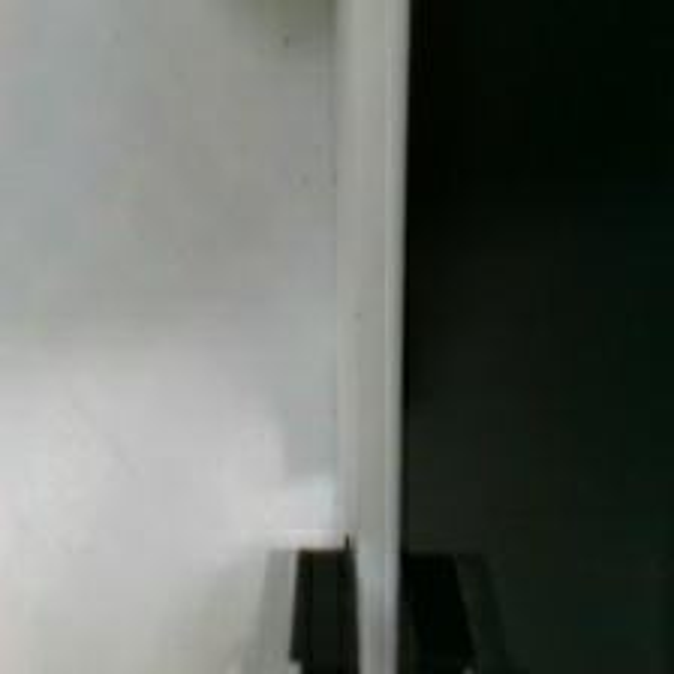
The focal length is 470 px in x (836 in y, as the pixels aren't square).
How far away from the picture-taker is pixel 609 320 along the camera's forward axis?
0.372ft

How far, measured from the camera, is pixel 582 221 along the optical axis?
0.355ft

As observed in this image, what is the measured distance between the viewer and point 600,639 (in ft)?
0.427

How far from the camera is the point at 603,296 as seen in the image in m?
0.112

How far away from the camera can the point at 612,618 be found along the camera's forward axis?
13.0cm

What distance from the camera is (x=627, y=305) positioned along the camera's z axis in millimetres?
113
